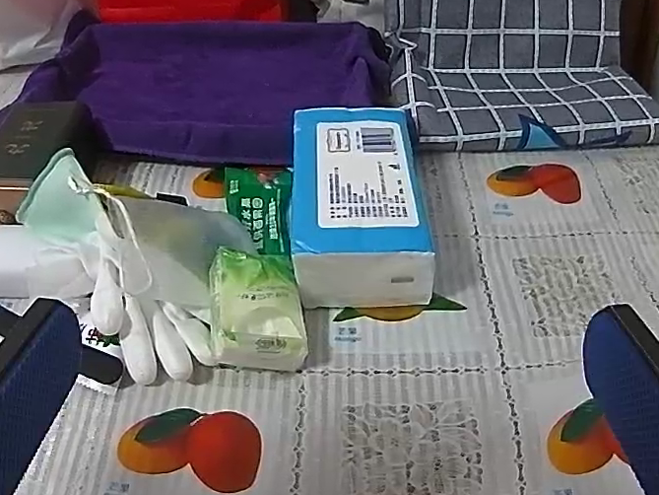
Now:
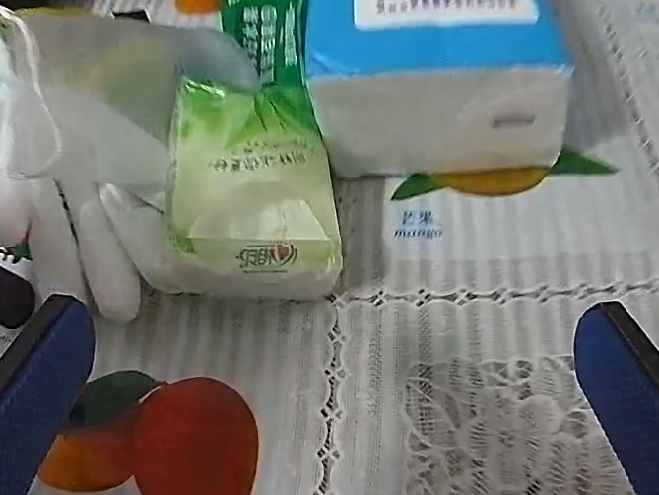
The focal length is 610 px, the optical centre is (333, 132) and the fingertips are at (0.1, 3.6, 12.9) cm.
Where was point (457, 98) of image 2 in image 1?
[370, 266]
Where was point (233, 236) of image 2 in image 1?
[252, 333]
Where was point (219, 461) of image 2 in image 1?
[238, 454]
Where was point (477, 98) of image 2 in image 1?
[381, 266]
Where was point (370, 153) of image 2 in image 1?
[321, 295]
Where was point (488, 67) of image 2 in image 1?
[388, 251]
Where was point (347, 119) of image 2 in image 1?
[310, 276]
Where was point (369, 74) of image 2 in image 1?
[324, 253]
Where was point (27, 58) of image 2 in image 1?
[126, 226]
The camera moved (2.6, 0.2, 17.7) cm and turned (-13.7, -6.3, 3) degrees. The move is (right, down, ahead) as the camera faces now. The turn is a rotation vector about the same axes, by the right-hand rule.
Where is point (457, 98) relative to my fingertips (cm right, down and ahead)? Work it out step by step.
Same point in image 1: (370, 266)
Lens distortion: too large to triangulate
Depth by eye ≈ 19.9 cm
Right of the camera = (x − centre x) × depth / focal length = (457 − 333) × 19.9 / 610 = 4.0 cm
Down from the camera = (y − centre y) × depth / focal length = (98 − 132) × 19.9 / 610 = -1.1 cm
From the fingertips = (right, down, depth) − fingertips = (4.0, -1.1, 19.9) − (0.1, 3.6, 12.9) = (3.9, -4.7, 7.0) cm
Between the fingers? no
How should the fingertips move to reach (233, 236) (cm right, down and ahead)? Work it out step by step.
Same point in image 1: (252, 333)
Lens distortion: small
With the camera's turn undone = (252, 333) rotated by (13.7, 6.3, -3) degrees = (328, 181)
Parallax in x = 328 − 233 = 95 px
Pixels from centre = 328 − 333 = -5 px
Depth = (focal length × move right − pixels from centre × move ahead) / parallax = (610 × 2.6 − (-5) × 17.7) / 95 = (1586 − (-88.5)) / 95 = 1674.5 / 95 = 17.6 cm
Right of the camera = (x − centre x) × depth / focal length = (233 − 333) × 17.6 / 610 = -2.9 cm
Down from the camera = (y − centre y) × depth / focal length = (236 − 132) × 17.6 / 610 = 3.0 cm
From the fingertips = (right, down, depth) − fingertips = (-2.9, 3.0, 17.6) − (0.1, 3.6, 12.9) = (-3.0, -0.6, 4.7) cm
Between the fingers? no
